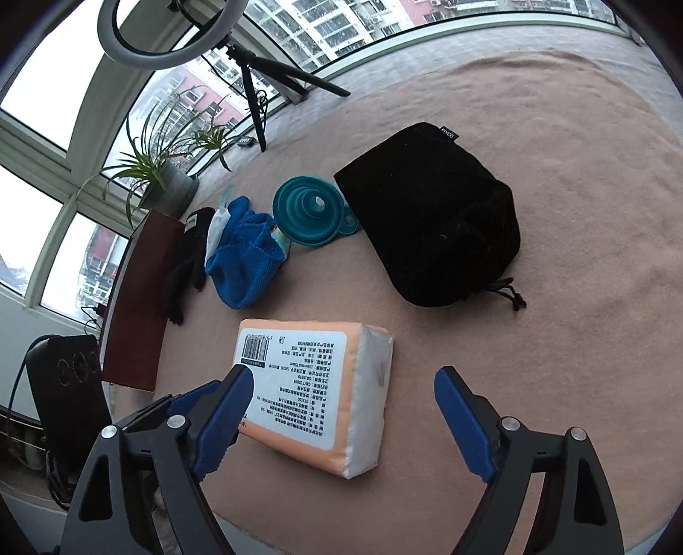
- true distance the teal collapsible funnel near <310, 214> to the dark red box near <137, 299> (cm): 34.0
- d(the black drawstring pouch near <436, 214>, the orange tissue pack near <316, 384>) (cm): 11.8
- which farther the blue towel near <246, 261> vs the spot at pixel <539, 267>: blue towel near <246, 261>
- measured depth of the teal collapsible funnel near <310, 214> (cm): 22.7
- the orange tissue pack near <316, 384> camera distance (cm): 13.2
- the dark red box near <137, 299> camera distance (cm): 34.0
- distance the spot at pixel <287, 372> to the blue towel near <246, 261> (cm): 12.6
- deeper of the spot at pixel <357, 319> and the spot at pixel <436, 346>: spot at pixel <357, 319>
